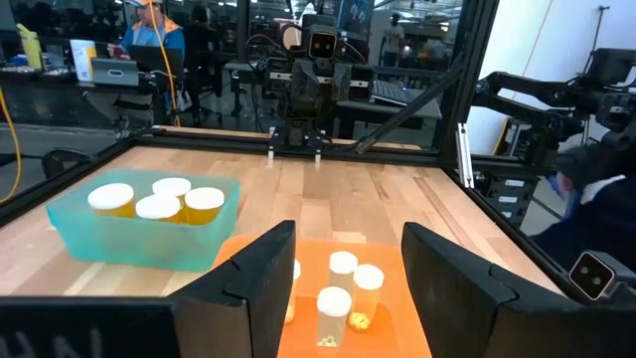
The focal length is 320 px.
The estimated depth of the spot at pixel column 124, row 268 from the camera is 36.7 cm.
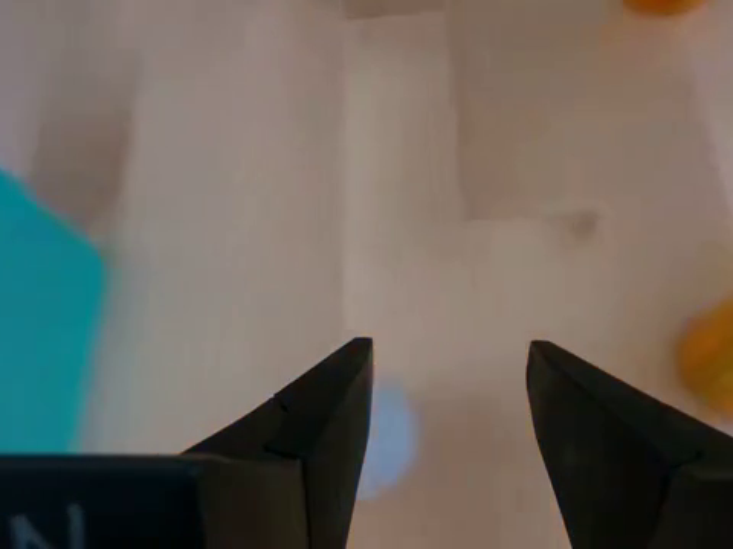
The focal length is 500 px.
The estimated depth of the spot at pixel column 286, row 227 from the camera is 20.1 cm.
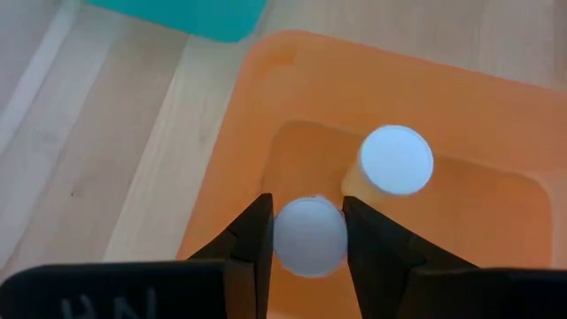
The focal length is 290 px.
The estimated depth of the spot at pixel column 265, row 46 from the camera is 11.6 cm.
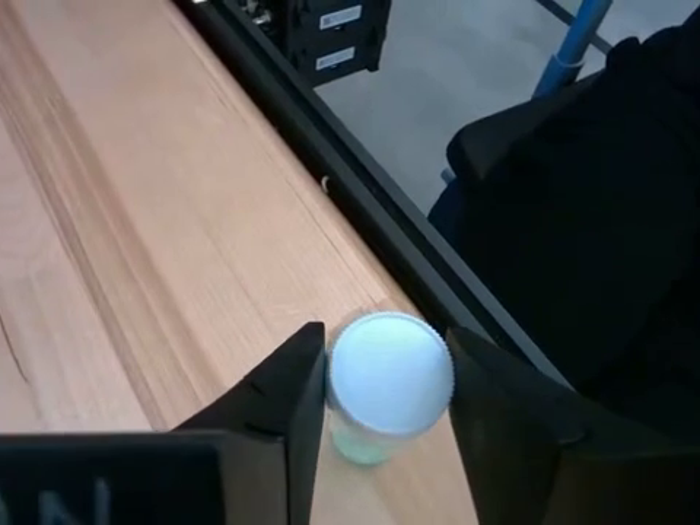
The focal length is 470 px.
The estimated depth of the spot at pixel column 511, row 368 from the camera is 8.1 cm.
